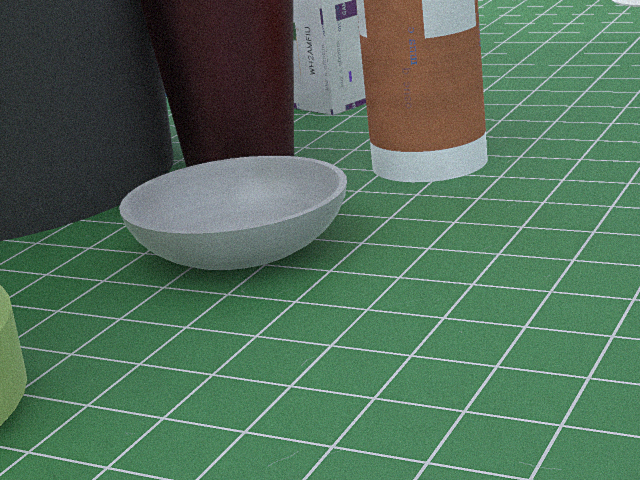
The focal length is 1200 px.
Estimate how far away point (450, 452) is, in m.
0.34
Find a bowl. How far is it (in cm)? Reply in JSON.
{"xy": [235, 206], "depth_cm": 53.7}
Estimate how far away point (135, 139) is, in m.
0.59
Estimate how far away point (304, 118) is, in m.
0.69
